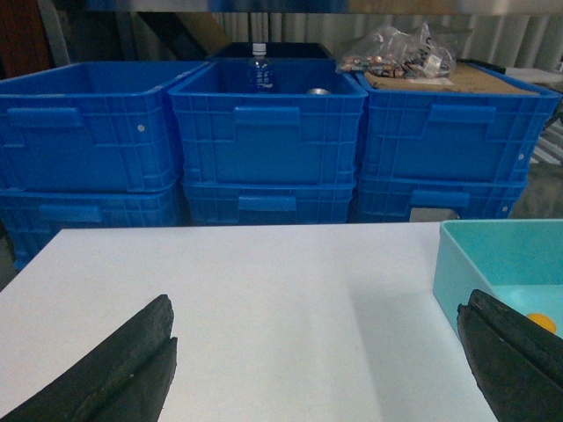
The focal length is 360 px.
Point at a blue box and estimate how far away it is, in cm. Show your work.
Pixel: (215, 204)
Opposite edges: (189, 203), (347, 206)
Span in pixels = sqrt((347 - 189)^2 + (206 - 203)^2) = 158 px
Actual span: about 29.0 cm
Distance from the camera = focal length * actual span / span in pixels = 360 * 29.0 / 158 = 66.1 cm
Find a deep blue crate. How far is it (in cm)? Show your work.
Pixel: (446, 136)
Opposite edges: (367, 121), (542, 127)
Span in pixels = sqrt((542 - 367)^2 + (127 - 121)^2) = 175 px
Actual span: about 30.0 cm
Distance from the camera = focal length * actual span / span in pixels = 360 * 30.0 / 175 = 61.7 cm
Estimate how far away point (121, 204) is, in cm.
59.1
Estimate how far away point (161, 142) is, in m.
0.568
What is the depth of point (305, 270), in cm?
50.9
